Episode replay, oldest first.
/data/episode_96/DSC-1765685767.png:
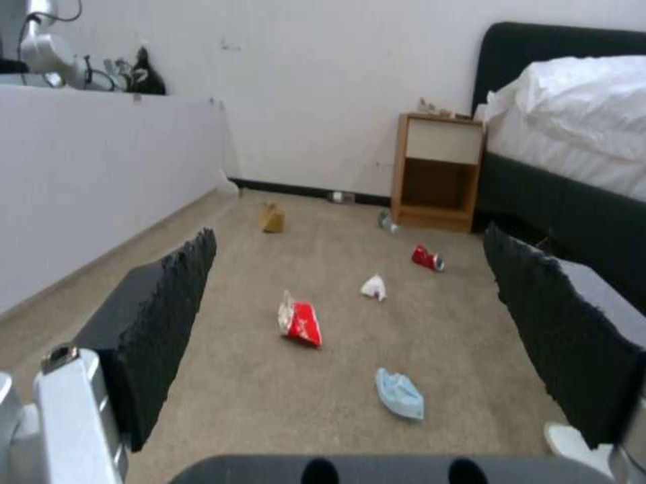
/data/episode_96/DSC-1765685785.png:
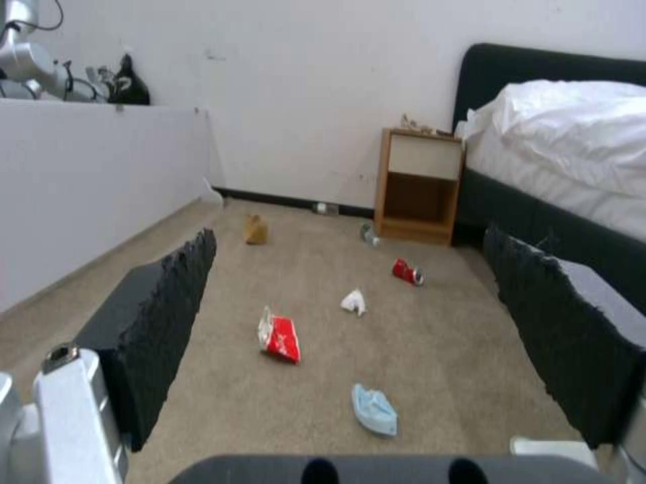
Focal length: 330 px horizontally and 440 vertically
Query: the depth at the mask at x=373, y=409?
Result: 0.7 m
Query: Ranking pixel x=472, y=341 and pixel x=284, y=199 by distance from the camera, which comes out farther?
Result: pixel x=284, y=199
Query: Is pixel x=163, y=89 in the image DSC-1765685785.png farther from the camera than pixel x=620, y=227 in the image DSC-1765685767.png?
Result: yes
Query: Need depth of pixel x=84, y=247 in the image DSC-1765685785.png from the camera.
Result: 1.1 m
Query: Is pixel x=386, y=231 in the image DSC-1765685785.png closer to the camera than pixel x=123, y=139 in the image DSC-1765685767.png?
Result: no
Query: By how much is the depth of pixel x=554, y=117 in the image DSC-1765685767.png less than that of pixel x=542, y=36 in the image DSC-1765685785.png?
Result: 0.7 m
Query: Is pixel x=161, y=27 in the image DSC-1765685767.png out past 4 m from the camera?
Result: no
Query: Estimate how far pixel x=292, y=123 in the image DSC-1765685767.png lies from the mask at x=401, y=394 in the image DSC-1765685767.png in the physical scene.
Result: 1.6 m
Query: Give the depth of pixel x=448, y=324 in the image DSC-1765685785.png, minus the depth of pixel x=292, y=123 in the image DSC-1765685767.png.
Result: -0.9 m
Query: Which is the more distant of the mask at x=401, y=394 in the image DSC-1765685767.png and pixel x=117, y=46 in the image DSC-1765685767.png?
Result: pixel x=117, y=46 in the image DSC-1765685767.png
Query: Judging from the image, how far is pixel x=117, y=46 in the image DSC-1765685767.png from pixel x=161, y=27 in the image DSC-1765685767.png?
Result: 0.3 m
